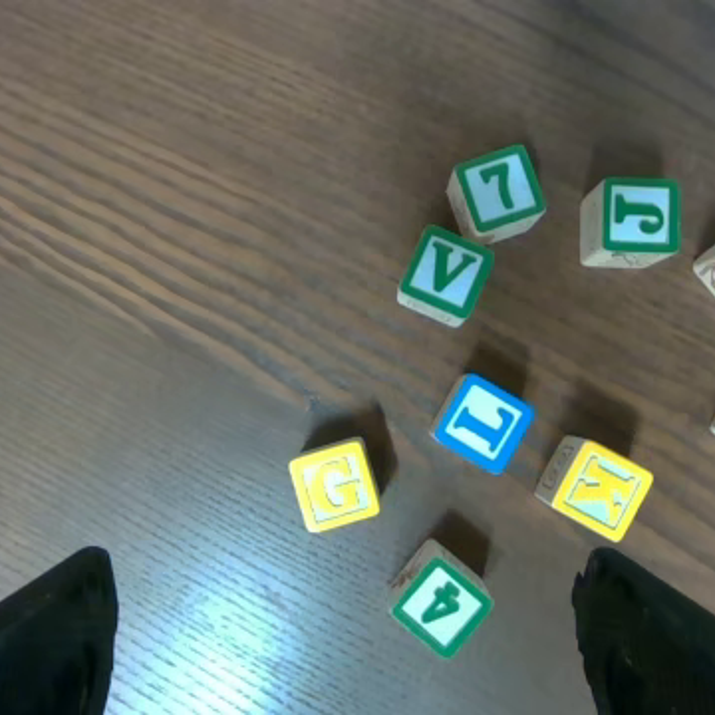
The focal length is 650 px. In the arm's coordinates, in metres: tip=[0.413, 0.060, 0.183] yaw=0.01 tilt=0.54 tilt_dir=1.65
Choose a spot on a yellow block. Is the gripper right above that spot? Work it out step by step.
Yellow block: at (332, 479)
Where the gripper would land: (351, 478)
Offset right in the picture ≈ -0.007 m
Offset up in the picture ≈ -0.001 m
Picture right, in the arm's axes = (cos(yaw), sin(yaw)) = (cos(0.01), sin(0.01)) = (1.000, 0.010)
Picture up, in the arm's axes = (-sin(yaw), cos(yaw)) = (-0.010, 1.000)
Move = offset right × picture right + offset up × picture up = -0.007 × (1.000, 0.010) + (-0.001) × (-0.010, 1.000) = (-0.007, -0.001) m
New position = tip + move = (0.413, 0.060) + (-0.007, -0.001) = (0.406, 0.059) m
Distance to move = √((-0.007)² + (-0.001)²) = 0.007 m
Lined up (within 0.02 m)? 0.007 < 0.02, so yes
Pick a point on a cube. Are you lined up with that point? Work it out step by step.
Cube: at (491, 189)
Where the gripper would land: (351, 478)
Offset right in the picture ≈ 0.055 m
Offset up in the picture ≈ 0.115 m
Picture right, in the arm's axes = (cos(yaw), sin(yaw)) = (cos(0.01), sin(0.01)) = (1.000, 0.010)
Picture up, in the arm's axes = (-sin(yaw), cos(yaw)) = (-0.010, 1.000)
Move = offset right × picture right + offset up × picture up = 0.055 × (1.000, 0.010) + 0.115 × (-0.010, 1.000) = (0.054, 0.116) m
New position = tip + move = (0.413, 0.060) + (0.054, 0.116) = (0.467, 0.176) m
Distance to move = √(0.054² + 0.116²) = 0.128 m
Lined up (within 0.02 m)? 0.128 ≥ 0.02, so no
